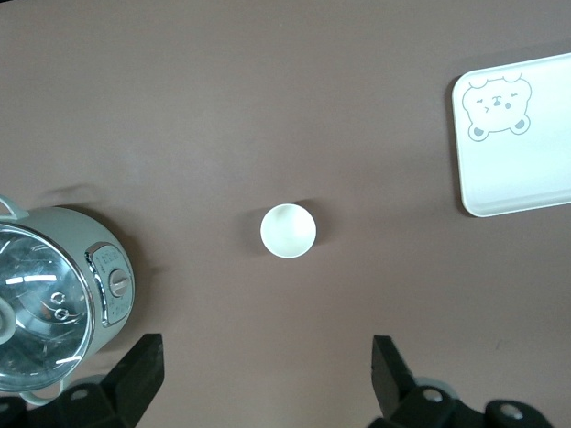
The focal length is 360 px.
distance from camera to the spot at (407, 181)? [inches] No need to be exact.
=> 22 in
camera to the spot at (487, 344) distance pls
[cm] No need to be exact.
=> 59 cm
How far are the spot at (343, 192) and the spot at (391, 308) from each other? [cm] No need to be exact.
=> 21 cm
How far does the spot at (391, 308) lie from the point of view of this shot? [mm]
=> 590 mm
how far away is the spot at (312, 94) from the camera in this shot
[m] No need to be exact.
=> 0.55 m
